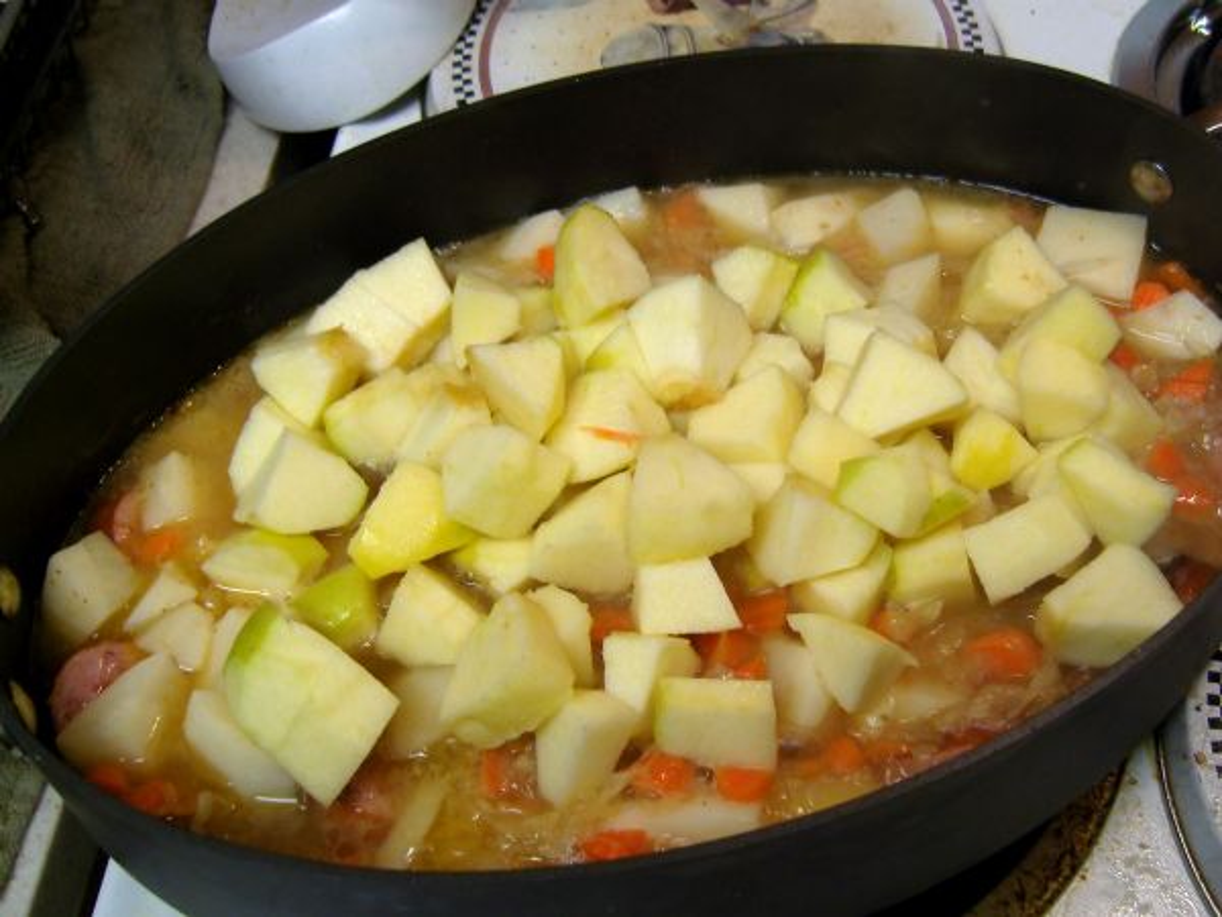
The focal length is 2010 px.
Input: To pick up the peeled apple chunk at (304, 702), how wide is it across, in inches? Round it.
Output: 1 inch, roughly.
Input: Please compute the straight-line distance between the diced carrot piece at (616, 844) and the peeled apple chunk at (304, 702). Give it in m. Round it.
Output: I'd say 0.07 meters.
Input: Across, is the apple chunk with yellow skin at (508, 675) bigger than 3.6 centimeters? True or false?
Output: False.
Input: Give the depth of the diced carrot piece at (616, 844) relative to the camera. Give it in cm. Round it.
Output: 42 centimeters or so.
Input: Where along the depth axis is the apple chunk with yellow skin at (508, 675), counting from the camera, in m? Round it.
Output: I'd estimate 0.42 meters.
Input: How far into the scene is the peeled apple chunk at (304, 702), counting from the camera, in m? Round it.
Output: Estimated at 0.43 meters.
